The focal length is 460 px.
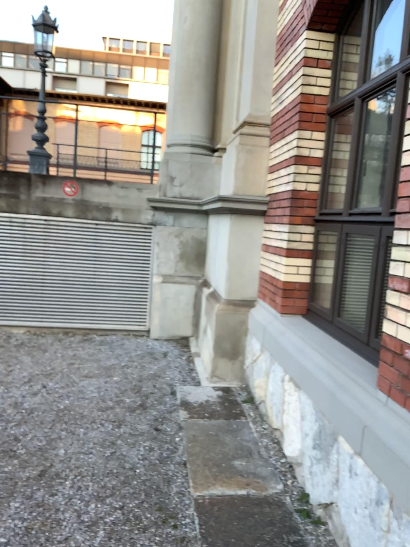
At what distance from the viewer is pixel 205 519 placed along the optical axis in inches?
99.9

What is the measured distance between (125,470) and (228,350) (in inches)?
77.6

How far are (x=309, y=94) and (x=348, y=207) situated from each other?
0.99 meters

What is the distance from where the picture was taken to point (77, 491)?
2750 millimetres

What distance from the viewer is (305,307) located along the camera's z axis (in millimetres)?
3924

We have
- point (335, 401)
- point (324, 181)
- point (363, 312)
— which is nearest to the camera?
point (335, 401)

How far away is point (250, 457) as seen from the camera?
10.5ft

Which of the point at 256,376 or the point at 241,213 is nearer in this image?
the point at 256,376

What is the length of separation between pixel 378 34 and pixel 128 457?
382cm

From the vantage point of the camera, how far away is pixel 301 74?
374 cm

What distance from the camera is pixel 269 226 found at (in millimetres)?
4539

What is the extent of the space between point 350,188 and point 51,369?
3.47 metres

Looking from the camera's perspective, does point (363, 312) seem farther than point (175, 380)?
No

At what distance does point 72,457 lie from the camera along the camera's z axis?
10.3ft

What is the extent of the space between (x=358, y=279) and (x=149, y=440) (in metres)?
2.06

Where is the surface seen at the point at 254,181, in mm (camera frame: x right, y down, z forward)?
(508, -873, 4641)

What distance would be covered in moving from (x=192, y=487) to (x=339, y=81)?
129 inches

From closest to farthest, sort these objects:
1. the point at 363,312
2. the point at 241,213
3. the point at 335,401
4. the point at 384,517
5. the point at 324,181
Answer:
the point at 384,517 < the point at 335,401 < the point at 363,312 < the point at 324,181 < the point at 241,213

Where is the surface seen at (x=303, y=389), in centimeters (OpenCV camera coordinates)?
(66, 81, 306)

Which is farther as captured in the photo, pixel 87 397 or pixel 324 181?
pixel 87 397

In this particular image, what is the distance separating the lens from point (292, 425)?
321 centimetres

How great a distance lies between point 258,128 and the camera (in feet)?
15.2

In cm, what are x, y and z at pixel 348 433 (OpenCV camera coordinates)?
(73, 85, 232)
